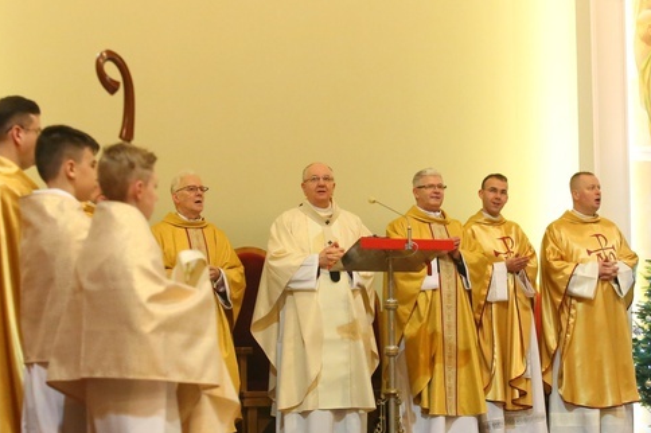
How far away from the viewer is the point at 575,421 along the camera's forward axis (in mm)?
9779

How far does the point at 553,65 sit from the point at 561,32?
1.09 feet

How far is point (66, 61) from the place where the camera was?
10450 mm

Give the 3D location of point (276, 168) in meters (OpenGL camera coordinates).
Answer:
(-0.41, 0.40, -10.93)

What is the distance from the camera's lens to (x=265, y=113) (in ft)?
36.0

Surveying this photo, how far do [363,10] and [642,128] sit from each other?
278cm

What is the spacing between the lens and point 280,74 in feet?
36.3

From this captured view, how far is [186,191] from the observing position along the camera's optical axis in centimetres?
949

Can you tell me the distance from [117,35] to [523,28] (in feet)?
12.1

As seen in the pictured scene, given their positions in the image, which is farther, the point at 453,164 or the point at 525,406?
the point at 453,164

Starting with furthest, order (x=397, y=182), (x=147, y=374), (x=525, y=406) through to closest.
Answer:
(x=397, y=182)
(x=525, y=406)
(x=147, y=374)

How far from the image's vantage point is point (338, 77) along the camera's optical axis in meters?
11.2

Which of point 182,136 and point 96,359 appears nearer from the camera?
point 96,359

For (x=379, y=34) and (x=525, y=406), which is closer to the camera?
(x=525, y=406)

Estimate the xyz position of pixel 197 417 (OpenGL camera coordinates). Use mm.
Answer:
(-454, -712, -4683)

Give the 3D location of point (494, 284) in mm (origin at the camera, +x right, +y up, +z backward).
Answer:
(1228, -495, -9542)

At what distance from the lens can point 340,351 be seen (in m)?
9.14

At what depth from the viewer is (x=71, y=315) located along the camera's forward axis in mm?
4545

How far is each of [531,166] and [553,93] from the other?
0.72 m

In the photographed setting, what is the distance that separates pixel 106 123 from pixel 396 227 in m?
2.52

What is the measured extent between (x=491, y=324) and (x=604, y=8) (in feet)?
12.2

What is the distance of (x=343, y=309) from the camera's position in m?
9.31

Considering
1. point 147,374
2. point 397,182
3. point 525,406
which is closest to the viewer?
point 147,374
